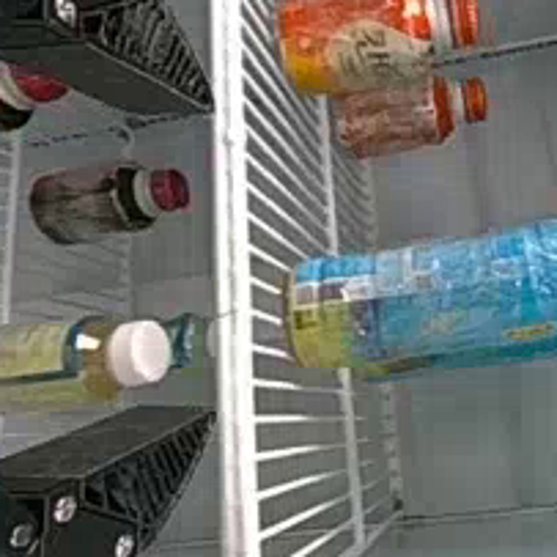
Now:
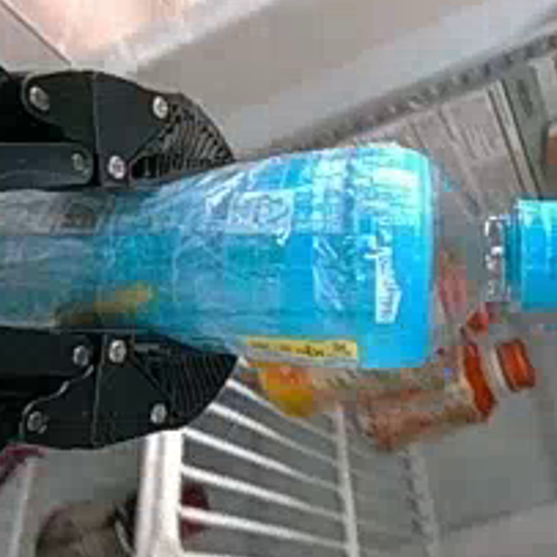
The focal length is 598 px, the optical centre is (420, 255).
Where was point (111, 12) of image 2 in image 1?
out of view
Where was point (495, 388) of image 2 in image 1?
[454, 116]
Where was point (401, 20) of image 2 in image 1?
out of view
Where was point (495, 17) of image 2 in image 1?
out of view
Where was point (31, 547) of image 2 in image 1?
[26, 200]
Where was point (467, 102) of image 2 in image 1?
out of view
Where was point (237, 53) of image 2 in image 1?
out of view
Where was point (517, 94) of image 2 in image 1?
out of view
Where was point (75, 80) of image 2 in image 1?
out of view
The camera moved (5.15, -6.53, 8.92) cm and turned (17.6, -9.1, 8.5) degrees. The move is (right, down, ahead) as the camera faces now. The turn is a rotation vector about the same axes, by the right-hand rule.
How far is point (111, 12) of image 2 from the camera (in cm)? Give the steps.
In image 1: out of view, so can't triangulate
Estimated depth ≈ 131.0 cm
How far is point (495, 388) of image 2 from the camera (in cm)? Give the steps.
In image 1: (454, 116)
Lens distortion: small
Without the rotation = (454, 116) rotated by (-17.6, 9.1, -8.5) degrees = (542, 290)
Shift in y = 290 - 388 = -98 px
Pixels from centre = 290 - 255 = 35 px
Depth = (focal length × move down - pixels from centre × move ahead) / shift = (598 × (-6.53) - 35 × 8.92) / (-98) = (-3904.94 - 312.2) / (-98) = -4217.14 / (-98) = 43.0 cm
